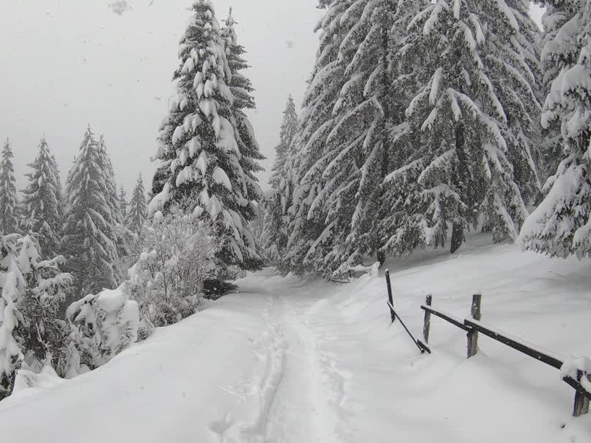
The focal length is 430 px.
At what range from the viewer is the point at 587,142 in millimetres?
9654

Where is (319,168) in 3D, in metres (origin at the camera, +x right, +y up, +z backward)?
(1.00, 2.51, -20.48)

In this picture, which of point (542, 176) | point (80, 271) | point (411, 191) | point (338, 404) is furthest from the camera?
point (80, 271)

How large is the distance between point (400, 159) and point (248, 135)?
23.2 ft

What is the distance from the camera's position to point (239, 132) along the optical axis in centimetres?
2055

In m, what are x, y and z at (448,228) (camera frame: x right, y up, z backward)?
(5.36, -0.25, -16.34)

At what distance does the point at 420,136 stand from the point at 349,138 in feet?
11.2

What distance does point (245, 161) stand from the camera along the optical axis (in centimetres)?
2047

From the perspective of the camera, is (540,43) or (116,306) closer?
(116,306)

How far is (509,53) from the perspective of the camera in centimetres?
1726

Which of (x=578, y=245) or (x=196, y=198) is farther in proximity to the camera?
(x=196, y=198)

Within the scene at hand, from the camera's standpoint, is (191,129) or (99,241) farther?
(99,241)

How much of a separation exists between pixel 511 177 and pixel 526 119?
223cm

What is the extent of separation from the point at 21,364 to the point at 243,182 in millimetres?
13428

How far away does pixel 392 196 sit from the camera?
17.9 m

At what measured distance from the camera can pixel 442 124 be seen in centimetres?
1598

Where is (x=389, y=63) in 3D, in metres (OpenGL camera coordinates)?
(3.78, 6.61, -18.63)

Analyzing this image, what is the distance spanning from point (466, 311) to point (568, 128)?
14.1ft

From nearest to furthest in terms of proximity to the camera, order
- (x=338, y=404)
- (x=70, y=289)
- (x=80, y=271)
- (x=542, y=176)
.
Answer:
1. (x=338, y=404)
2. (x=70, y=289)
3. (x=542, y=176)
4. (x=80, y=271)

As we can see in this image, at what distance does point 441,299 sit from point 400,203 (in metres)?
6.69

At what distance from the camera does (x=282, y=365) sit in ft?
28.2

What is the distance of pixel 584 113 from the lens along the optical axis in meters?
9.56

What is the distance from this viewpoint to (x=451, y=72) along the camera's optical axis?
16296 millimetres
